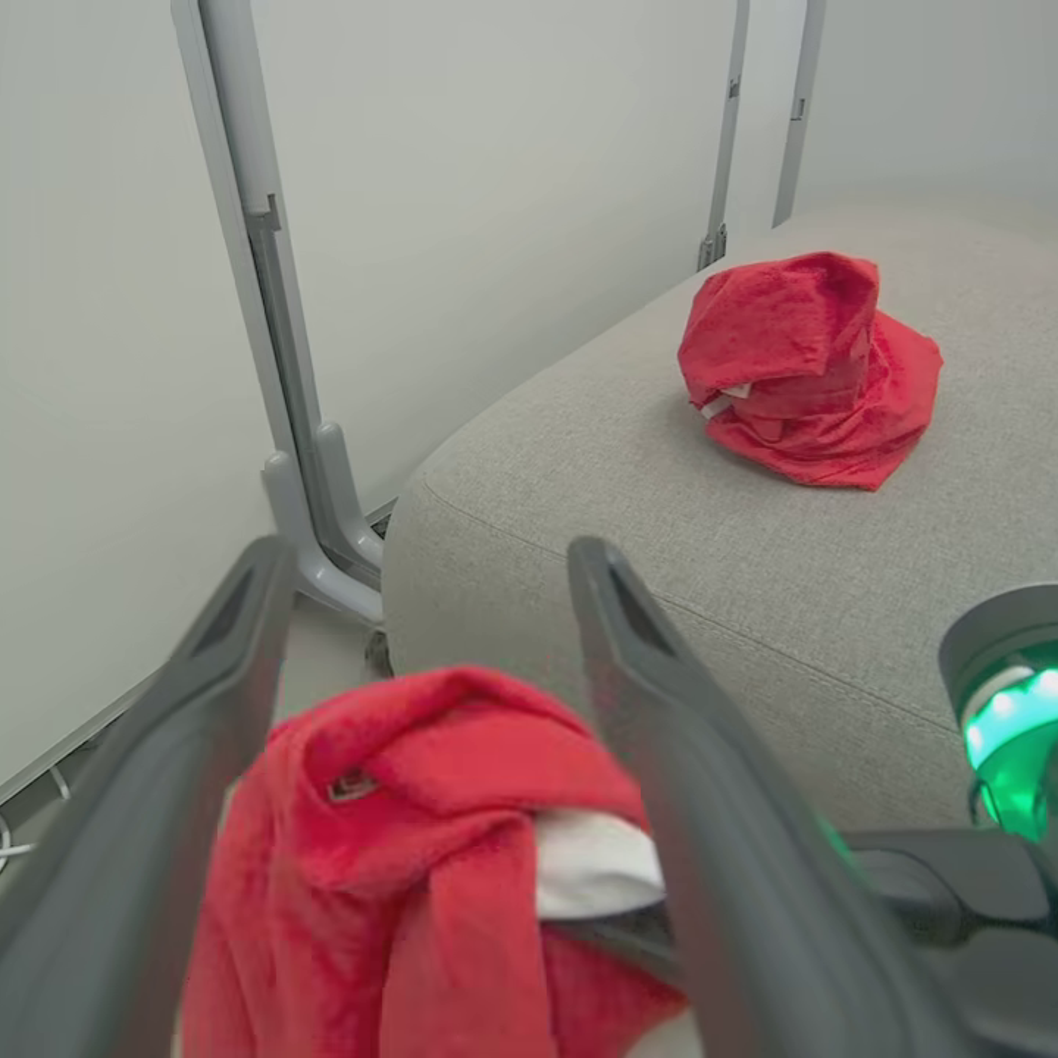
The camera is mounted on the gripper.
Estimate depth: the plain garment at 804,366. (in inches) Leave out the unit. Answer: 16.6
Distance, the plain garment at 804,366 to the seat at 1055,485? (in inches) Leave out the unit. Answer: 7.4
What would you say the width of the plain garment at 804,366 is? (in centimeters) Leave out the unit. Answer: 17.4
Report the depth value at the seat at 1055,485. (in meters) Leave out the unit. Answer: 0.444
